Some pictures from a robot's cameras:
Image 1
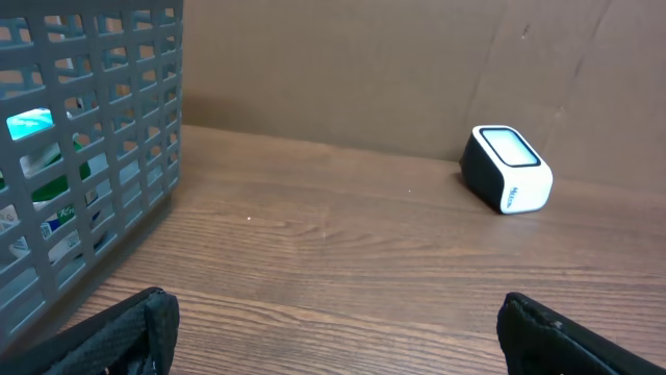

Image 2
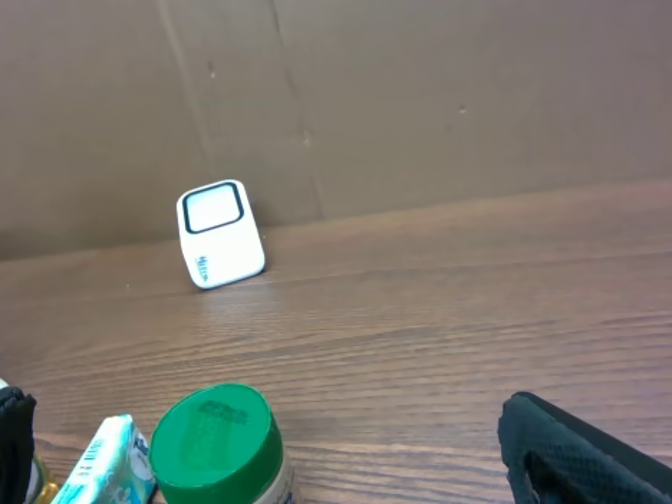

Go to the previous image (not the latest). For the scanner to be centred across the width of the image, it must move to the left.
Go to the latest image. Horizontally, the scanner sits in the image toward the left.
